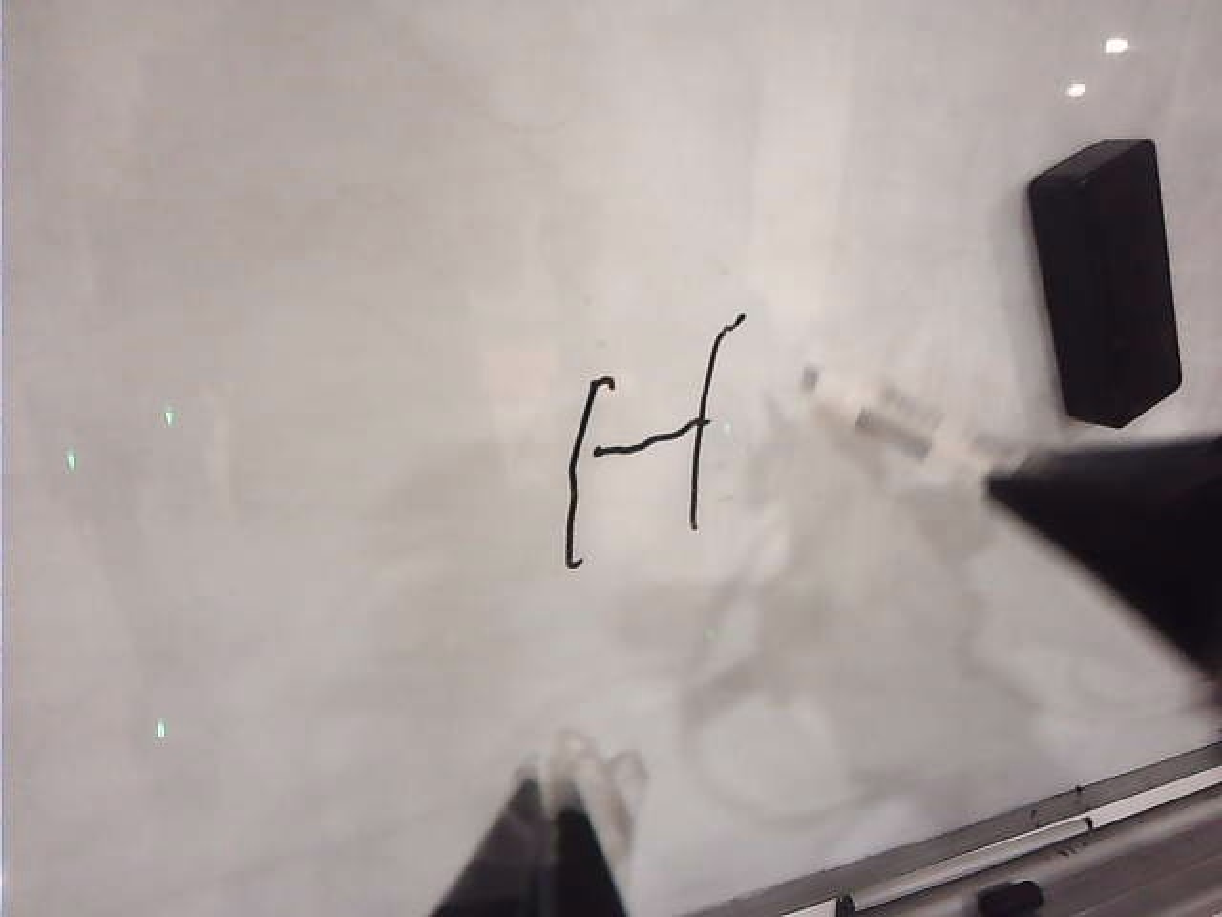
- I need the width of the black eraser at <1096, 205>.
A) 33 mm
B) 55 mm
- B)
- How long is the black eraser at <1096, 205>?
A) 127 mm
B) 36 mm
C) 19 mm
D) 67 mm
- A)
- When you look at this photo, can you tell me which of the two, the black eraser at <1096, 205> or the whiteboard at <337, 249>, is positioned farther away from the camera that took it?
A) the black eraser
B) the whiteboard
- A)
